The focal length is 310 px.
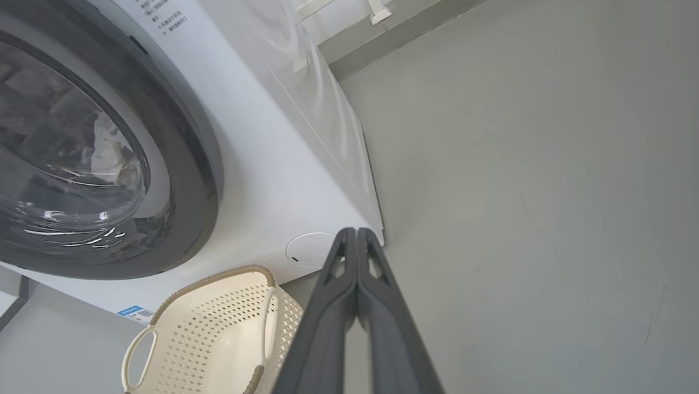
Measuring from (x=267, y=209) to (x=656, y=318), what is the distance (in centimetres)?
46.5

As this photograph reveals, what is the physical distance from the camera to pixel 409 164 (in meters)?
0.645

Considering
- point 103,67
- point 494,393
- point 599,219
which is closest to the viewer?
point 103,67

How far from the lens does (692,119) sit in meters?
0.409

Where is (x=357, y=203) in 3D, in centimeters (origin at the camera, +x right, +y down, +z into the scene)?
(1.2, 1.0, 46.5)

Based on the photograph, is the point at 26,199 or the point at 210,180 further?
the point at 26,199

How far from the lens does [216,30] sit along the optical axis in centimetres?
27.8

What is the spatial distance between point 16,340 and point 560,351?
1.759 m

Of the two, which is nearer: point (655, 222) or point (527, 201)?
point (655, 222)

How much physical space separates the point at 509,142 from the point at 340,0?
0.783 metres

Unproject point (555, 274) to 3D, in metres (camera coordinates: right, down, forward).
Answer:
(0.257, 0.097, 0.385)

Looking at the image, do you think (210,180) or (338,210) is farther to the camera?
(338,210)

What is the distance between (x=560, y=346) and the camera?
1.112 feet

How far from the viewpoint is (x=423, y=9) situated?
0.924m

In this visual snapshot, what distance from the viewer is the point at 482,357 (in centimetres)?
37.0

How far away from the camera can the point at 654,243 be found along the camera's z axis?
35.1 centimetres

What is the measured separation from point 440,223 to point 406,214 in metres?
0.068

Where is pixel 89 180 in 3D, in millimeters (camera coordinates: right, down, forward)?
(-404, -26, 466)

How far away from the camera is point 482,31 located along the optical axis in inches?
33.14

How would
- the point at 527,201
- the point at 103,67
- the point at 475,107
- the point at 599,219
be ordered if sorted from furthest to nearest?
the point at 475,107 > the point at 527,201 > the point at 599,219 > the point at 103,67

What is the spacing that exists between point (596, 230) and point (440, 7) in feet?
2.702

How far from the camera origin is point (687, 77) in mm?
450

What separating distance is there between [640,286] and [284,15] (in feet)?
2.007
